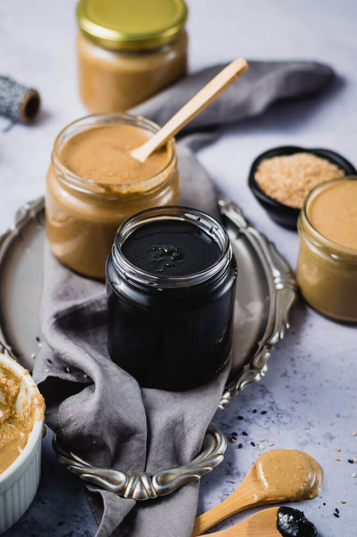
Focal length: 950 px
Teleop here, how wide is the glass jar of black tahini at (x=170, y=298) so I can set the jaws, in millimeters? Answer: 70 millimeters
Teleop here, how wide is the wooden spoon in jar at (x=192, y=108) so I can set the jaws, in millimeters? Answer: 10 millimeters
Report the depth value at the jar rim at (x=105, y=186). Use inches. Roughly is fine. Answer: 22 inches
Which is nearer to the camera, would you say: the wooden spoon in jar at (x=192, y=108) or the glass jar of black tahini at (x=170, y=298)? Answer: the glass jar of black tahini
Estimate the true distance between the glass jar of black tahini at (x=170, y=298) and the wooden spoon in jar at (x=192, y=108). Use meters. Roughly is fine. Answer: 0.14 meters
